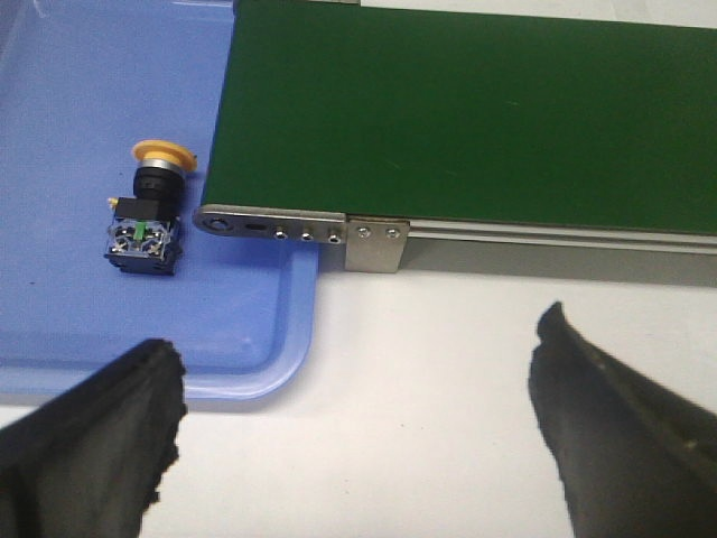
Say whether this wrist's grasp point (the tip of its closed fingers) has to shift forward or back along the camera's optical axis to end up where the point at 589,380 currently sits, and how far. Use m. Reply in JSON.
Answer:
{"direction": "back", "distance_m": 0.021}

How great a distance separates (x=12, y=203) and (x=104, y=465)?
0.33 meters

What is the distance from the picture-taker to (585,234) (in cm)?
28.5

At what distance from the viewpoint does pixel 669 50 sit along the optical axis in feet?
1.10

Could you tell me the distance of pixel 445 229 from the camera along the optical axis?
29.0cm

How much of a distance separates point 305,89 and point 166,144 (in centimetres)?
9.5

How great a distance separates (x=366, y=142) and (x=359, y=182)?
25 millimetres

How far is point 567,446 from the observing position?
10.5cm

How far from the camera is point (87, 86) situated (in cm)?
39.1

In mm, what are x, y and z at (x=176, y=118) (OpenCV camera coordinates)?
(-127, -89, 385)

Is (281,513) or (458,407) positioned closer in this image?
(281,513)

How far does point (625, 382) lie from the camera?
0.09m

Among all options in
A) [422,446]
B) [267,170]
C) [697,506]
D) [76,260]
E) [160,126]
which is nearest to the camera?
[697,506]

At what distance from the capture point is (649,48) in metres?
0.34

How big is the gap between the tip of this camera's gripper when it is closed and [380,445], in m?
0.21

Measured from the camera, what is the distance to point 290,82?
0.31 m

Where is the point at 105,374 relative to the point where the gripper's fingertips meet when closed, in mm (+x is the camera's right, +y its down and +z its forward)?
(-43, -11, -22)

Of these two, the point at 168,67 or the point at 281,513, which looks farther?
the point at 168,67

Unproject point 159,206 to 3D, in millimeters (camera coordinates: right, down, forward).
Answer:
(-118, -24, 327)

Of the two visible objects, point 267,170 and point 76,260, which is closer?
point 267,170

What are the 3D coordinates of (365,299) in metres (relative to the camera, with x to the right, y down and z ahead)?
(0.004, 0.033, 0.342)

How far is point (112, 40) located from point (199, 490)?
317 millimetres

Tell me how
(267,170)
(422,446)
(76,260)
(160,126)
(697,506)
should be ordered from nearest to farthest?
(697,506), (267,170), (422,446), (76,260), (160,126)

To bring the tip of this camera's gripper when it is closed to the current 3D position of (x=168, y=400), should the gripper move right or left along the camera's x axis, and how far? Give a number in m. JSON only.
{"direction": "left", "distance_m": 0.037}

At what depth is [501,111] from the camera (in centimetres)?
31.2

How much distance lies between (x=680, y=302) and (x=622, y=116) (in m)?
0.13

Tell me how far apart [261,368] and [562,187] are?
0.619 feet
